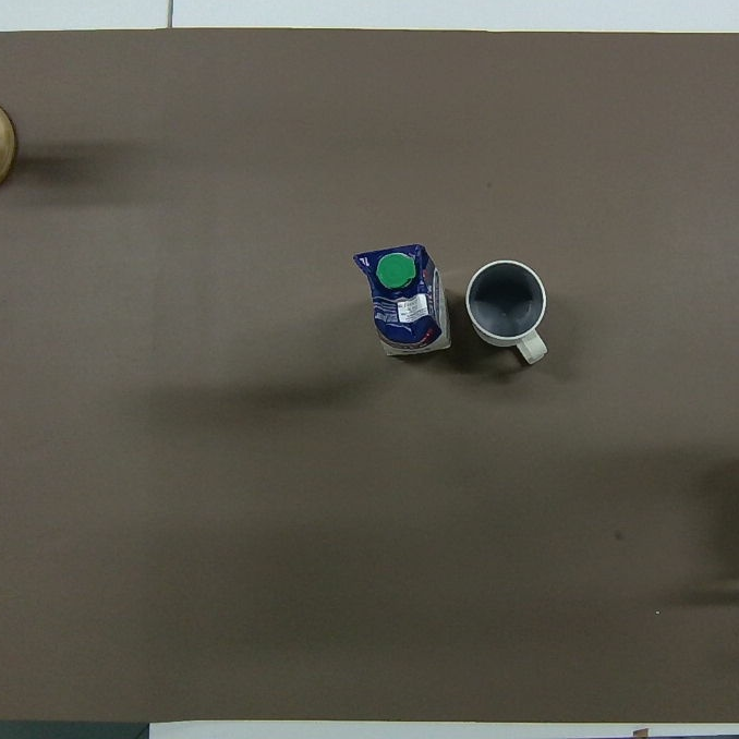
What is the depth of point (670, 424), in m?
0.85
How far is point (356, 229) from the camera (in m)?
0.88
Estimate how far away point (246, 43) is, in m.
0.89
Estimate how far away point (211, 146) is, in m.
0.88
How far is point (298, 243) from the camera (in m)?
0.87
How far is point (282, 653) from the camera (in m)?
0.82
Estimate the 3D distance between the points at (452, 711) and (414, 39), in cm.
77.0
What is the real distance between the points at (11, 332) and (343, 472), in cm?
41.4
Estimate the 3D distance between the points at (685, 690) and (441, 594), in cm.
28.5
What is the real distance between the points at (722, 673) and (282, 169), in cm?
75.6
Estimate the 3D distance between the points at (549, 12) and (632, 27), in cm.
10.2
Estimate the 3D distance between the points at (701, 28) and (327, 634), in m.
0.83
